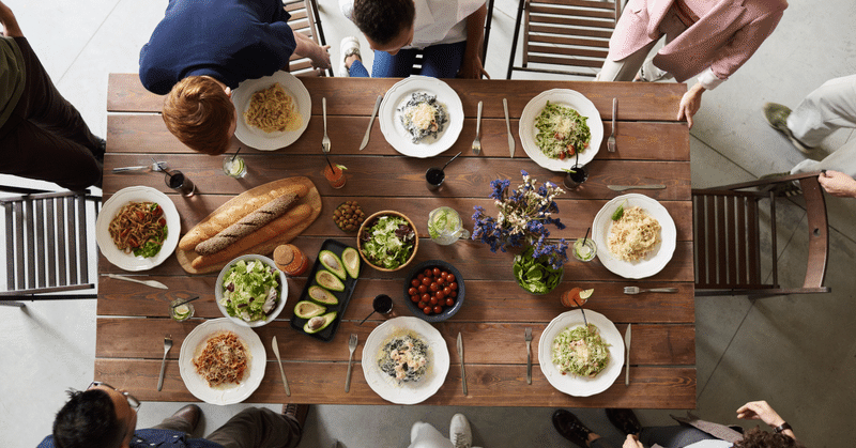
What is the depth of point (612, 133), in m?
2.084
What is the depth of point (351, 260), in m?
2.002
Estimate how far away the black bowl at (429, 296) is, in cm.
191.7
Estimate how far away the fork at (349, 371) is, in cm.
196.2
